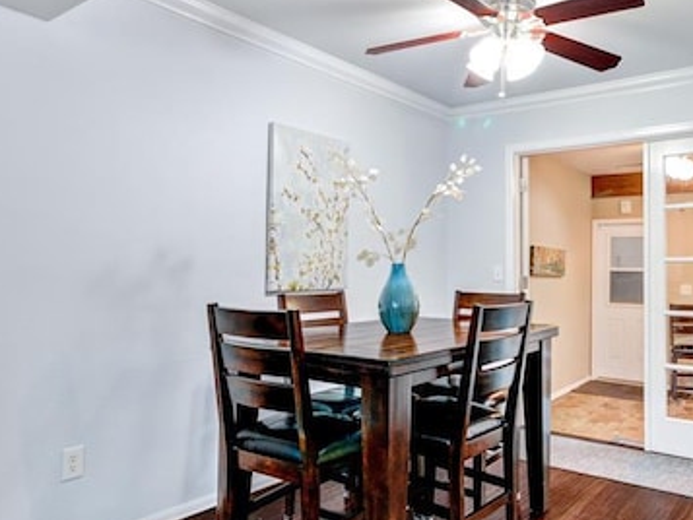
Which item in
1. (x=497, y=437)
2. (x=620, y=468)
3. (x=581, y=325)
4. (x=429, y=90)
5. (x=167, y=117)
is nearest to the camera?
(x=497, y=437)

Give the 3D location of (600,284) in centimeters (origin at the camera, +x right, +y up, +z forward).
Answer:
(268, -26, 601)

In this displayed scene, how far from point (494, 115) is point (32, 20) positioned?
2.88 meters

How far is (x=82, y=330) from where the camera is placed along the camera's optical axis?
2395 mm

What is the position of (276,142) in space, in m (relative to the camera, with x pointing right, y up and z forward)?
(-0.35, 0.60, 3.12)

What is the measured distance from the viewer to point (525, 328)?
2.17 m

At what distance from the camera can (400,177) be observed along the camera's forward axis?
3.96m

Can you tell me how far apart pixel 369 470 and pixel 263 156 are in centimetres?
182

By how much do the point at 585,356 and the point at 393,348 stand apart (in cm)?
461

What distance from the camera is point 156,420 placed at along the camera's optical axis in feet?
8.64

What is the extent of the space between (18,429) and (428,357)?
1.49m

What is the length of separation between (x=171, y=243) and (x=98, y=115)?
23.0 inches

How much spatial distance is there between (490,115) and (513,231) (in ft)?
2.81

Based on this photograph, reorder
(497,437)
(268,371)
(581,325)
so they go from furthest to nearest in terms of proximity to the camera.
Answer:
(581,325), (497,437), (268,371)

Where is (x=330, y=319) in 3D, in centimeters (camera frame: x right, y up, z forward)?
(-6, -29, 289)

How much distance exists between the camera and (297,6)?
2747 millimetres

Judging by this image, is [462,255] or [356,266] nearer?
[356,266]

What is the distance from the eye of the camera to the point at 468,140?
14.1ft

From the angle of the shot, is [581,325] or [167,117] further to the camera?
[581,325]

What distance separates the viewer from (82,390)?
7.86ft

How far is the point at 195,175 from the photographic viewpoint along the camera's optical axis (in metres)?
2.79

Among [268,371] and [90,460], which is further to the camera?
[90,460]

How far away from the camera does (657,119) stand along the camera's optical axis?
3.44 metres
